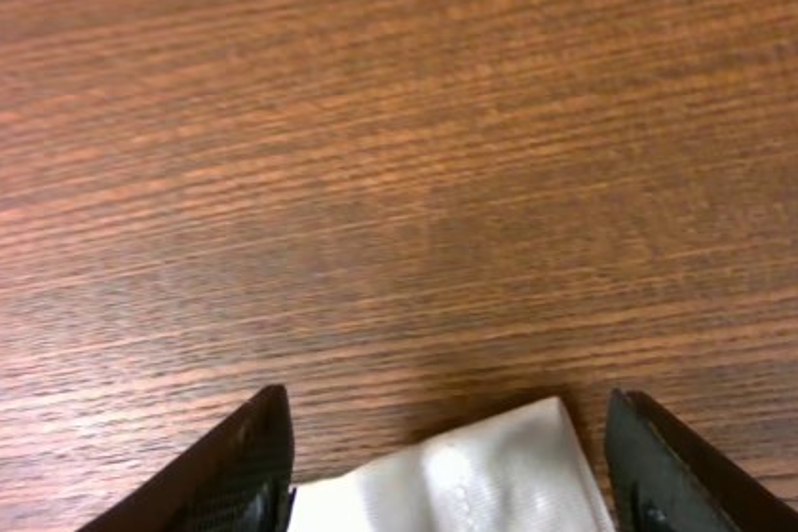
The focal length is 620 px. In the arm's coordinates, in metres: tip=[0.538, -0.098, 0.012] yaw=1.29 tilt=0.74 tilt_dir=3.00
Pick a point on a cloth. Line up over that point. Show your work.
Cloth: at (493, 479)
Where the gripper would land: (476, 412)
Gap right in the picture ~ 0.003 m
Gap up in the picture ~ -0.012 m
Picture right, in the arm's axes = (cos(yaw), sin(yaw)) = (cos(1.29), sin(1.29)) = (0.277, 0.961)
Picture up, in the arm's axes = (-sin(yaw), cos(yaw)) = (-0.961, 0.277)
Move = gap right * picture right + gap up * picture up = 0.003 * (0.277, 0.961) + (-0.012) * (-0.961, 0.277) = (0.012, 0.000) m
New position = tip + move = (0.538, -0.098) + (0.012, 0.000) = (0.550, -0.098) m
Length of the move = sqrt(0.012**2 + 0.000**2) = 0.012 m
Already lined up (within 0.02 m)? 0.012 < 0.02, so yes
